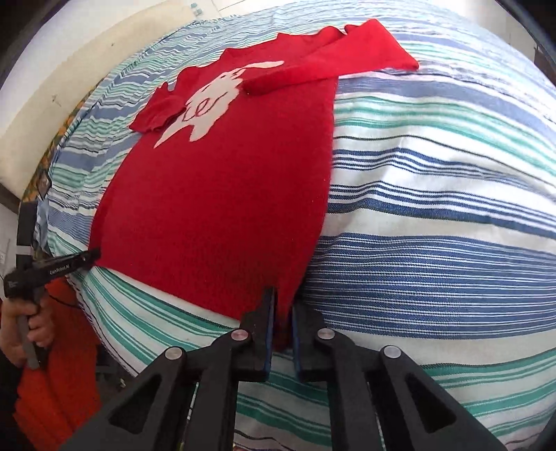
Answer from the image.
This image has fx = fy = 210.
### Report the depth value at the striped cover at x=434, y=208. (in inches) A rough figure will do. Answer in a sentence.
From the viewpoint of this photo, the striped cover at x=434, y=208 is 4in away.

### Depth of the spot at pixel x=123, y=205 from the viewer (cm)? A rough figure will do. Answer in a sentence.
The camera sees the spot at pixel x=123, y=205 at a depth of 22cm.

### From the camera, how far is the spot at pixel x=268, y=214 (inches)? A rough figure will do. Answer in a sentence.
The range from the camera to the spot at pixel x=268, y=214 is 5in.

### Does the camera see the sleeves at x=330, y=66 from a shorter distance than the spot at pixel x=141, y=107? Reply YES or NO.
YES

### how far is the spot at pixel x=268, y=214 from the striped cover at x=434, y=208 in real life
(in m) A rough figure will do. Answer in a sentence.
A straight line from the striped cover at x=434, y=208 to the spot at pixel x=268, y=214 would be 0.10m long.

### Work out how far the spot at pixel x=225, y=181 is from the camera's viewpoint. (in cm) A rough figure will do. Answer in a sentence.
From where the picture was taken, the spot at pixel x=225, y=181 is about 16cm away.

